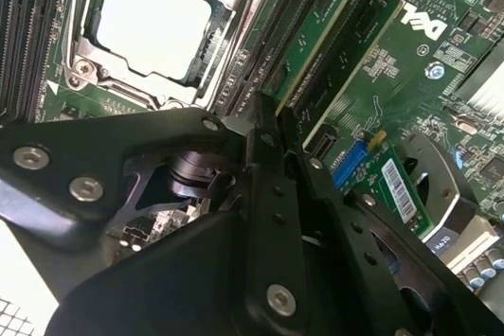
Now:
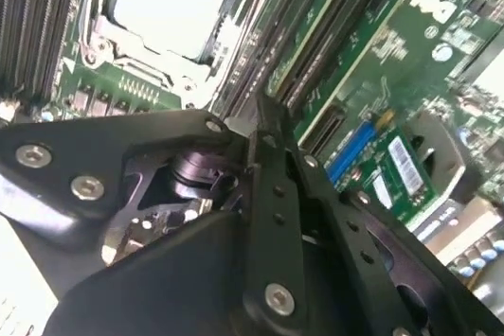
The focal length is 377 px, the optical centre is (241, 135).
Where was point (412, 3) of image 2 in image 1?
[403, 20]
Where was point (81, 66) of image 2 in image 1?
[65, 89]
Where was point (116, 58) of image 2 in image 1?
[100, 80]
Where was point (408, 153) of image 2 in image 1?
[402, 177]
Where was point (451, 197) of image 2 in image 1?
[446, 225]
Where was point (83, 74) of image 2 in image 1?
[68, 96]
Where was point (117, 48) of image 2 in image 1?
[100, 70]
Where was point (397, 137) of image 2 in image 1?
[390, 159]
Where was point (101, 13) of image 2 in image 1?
[84, 35]
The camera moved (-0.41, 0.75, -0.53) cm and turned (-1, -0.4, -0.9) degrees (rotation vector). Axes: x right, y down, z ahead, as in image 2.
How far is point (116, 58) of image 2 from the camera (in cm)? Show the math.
In image 1: (100, 80)
Lens distortion: small
With the camera's turn undone = (100, 80) rotated by (1, 0.4, 0.9) degrees = (104, 71)
Parallax in y = 71 - 58 = 13 px
Pixels from centre = 71 - 135 = -64 px
Depth = (focal length * move down - pixels from centre * move ahead) / parallax = (377 * 0.75 - (-64) * (-0.53)) / 13 = (282.75 - 33.92) / 13 = 248.83 / 13 = 19.1 cm
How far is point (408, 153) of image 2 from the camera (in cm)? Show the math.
In image 1: (402, 177)
Lens distortion: small
With the camera's turn undone = (402, 177) rotated by (1, 0.4, 0.9) degrees = (404, 173)
Parallax in y = 173 - 153 = 20 px
Pixels from centre = 173 - 135 = 38 px
Depth = (focal length * move down - pixels from centre * move ahead) / parallax = (377 * 0.75 - 38 * (-0.53)) / 20 = (282.75 - (-20.14)) / 20 = 302.89 / 20 = 15.1 cm
